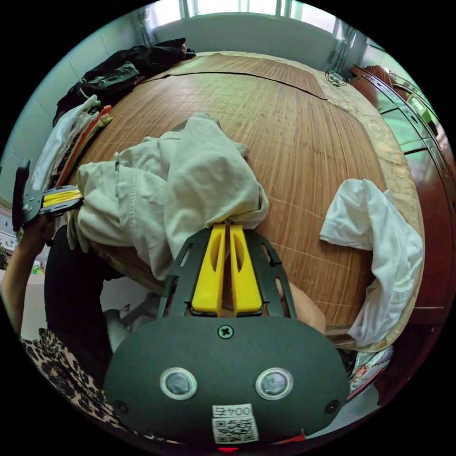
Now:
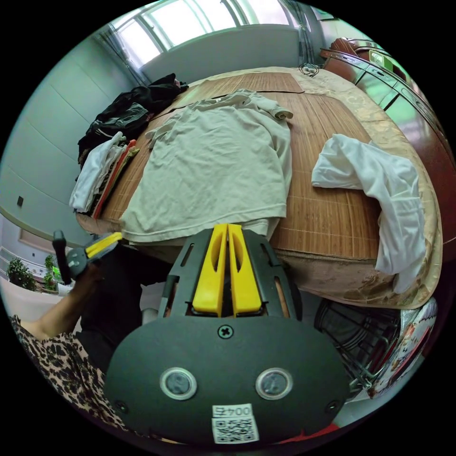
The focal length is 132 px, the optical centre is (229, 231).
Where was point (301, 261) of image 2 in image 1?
hidden
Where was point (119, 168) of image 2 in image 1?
[84, 141]
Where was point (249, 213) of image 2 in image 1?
hidden
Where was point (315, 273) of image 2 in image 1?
hidden
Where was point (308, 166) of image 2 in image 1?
[320, 206]
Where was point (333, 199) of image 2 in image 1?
[335, 259]
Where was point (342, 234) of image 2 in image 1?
[331, 301]
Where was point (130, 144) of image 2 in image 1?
[103, 110]
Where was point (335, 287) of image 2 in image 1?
hidden
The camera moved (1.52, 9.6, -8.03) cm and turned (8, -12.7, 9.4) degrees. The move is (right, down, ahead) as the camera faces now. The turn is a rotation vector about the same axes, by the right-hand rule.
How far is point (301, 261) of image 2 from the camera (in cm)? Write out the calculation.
Same point in image 1: hidden, so can't triangulate
Depth ≈ 19.6 cm
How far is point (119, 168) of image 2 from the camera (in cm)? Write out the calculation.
Same point in image 1: (84, 141)
Lens distortion: too large to triangulate
Depth ≈ 45.0 cm
